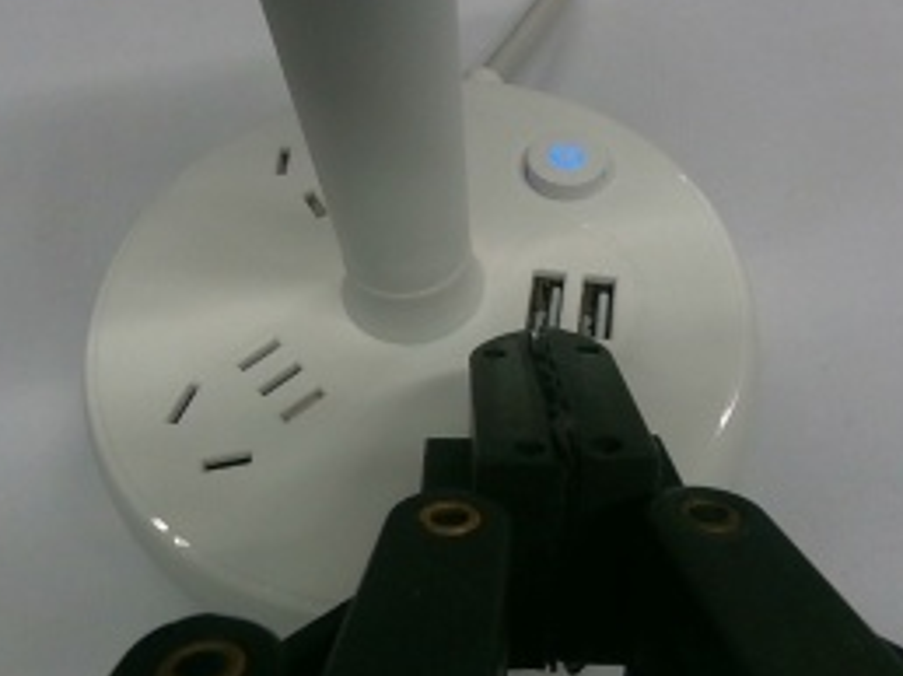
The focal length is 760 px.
(1) In the real world, how wide is the button at (x=568, y=162) (metres)?
Solution: 0.016 m
